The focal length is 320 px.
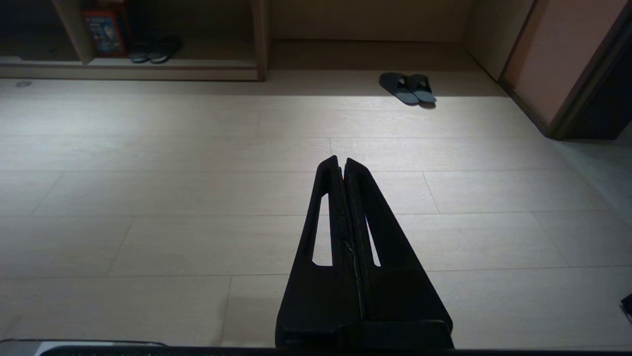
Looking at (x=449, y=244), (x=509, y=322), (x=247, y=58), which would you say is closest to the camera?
(x=509, y=322)

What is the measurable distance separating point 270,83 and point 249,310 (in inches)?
43.31

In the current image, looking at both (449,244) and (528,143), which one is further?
(528,143)

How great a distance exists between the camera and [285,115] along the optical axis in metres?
1.339

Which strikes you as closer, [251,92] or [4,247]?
[4,247]

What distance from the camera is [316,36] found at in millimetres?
1917

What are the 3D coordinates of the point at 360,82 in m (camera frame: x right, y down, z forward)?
(0.211, -0.473, 1.581)

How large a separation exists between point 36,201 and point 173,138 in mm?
453

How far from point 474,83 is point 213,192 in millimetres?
1376

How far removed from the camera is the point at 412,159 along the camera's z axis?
3.840 feet

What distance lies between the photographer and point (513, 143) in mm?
1257

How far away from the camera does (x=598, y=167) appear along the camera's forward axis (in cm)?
117.3

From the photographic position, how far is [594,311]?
777 mm

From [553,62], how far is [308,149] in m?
1.047

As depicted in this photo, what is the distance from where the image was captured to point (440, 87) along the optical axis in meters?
1.563

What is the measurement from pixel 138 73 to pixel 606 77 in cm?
188.7

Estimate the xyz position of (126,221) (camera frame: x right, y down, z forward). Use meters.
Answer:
(-0.554, 0.125, 0.912)

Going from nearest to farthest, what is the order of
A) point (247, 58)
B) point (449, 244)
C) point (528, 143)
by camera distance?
point (449, 244)
point (528, 143)
point (247, 58)

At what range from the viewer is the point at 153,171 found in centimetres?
106.7

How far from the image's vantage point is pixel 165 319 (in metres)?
0.716

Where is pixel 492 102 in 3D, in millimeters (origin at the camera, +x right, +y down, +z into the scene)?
(816, -355, 1486)

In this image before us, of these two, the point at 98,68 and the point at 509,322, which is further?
the point at 98,68

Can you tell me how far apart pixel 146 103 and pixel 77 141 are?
1.043 feet
